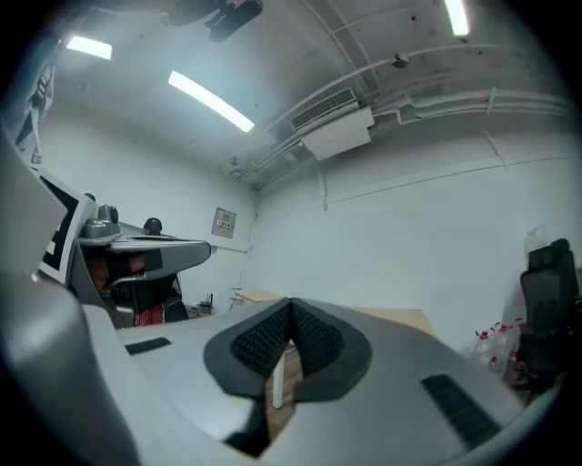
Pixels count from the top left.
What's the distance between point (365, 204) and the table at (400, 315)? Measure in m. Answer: 1.21m
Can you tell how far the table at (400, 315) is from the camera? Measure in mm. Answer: 902mm
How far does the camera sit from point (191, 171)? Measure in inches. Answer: 75in
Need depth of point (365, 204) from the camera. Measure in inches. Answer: 59in
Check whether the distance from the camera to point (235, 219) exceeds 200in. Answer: no
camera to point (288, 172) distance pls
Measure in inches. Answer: 95in
